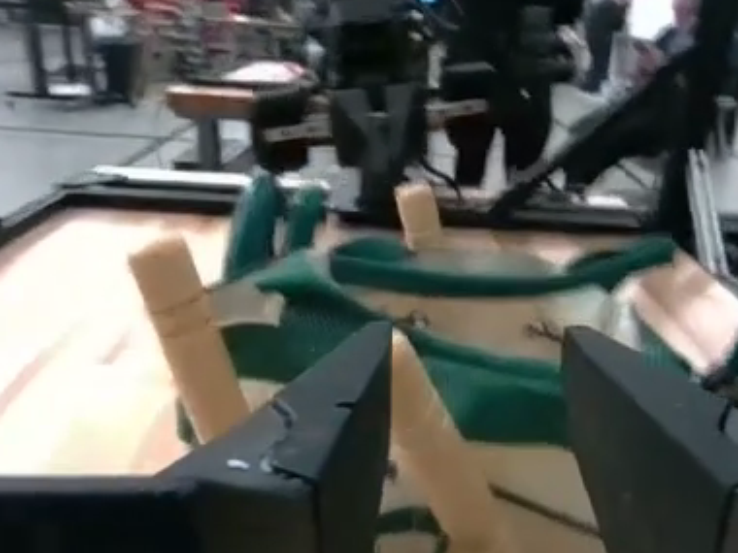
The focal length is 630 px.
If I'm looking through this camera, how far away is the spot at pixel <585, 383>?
About 9.4cm from the camera.
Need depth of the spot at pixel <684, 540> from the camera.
Its depth is about 6.6cm.
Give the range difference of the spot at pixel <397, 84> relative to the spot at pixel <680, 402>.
The gap is 37.2cm.
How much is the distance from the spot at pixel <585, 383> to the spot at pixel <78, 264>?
Best guess: 52.2cm.
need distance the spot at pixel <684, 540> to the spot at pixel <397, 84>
Around 41.4cm.
